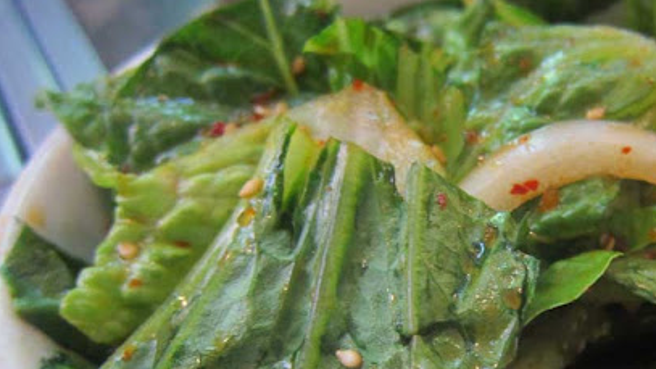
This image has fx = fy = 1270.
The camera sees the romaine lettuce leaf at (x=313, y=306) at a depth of 14 centimeters.
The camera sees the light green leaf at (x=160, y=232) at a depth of 16 centimeters.
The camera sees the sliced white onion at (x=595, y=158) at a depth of 16 centimeters.
